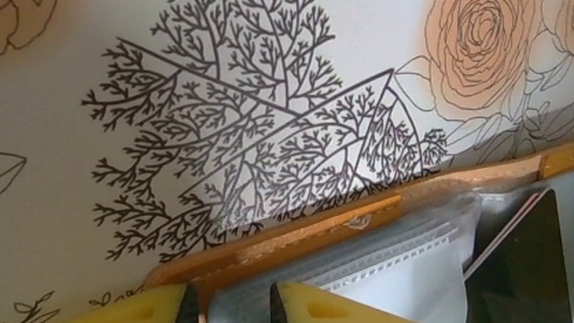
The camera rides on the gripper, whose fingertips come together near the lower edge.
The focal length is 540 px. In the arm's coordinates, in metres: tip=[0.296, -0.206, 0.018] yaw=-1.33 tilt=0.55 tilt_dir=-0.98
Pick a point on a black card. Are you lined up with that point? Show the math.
Black card: pixel (515, 289)
Spot straight below the gripper: (230, 308)
Error right in the picture ≈ 0.080 m
Error up in the picture ≈ -0.021 m (measured parallel to the ground, though from here the point appears above the landing spot)
Picture right, in the arm's axes = (cos(yaw), sin(yaw)) = (cos(-1.33), sin(-1.33)) = (0.238, -0.971)
Picture up, in the arm's axes = (-sin(yaw), cos(yaw)) = (0.971, 0.238)
Move = error right · picture right + error up · picture up = 0.080 · (0.238, -0.971) + (-0.021) · (0.971, 0.238) = (-0.001, -0.083) m
New position = tip + move = (0.296, -0.206) + (-0.001, -0.083) = (0.295, -0.289) m
Distance to move = √((-0.001)² + (-0.083)²) = 0.083 m
Lined up (within 0.02 m)? 0.083 ≥ 0.02, so no
